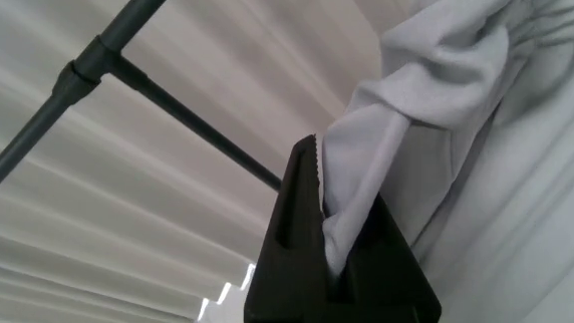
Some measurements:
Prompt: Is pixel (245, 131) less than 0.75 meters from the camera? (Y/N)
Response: N.

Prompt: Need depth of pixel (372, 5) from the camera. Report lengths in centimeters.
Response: 99.4 centimeters.

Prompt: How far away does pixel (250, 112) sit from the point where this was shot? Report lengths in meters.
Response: 1.124 meters.

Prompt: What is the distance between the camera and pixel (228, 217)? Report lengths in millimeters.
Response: 1375 millimeters.

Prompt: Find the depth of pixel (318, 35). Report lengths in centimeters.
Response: 101.7 centimeters.

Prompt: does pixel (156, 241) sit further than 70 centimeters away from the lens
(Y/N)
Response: Y.

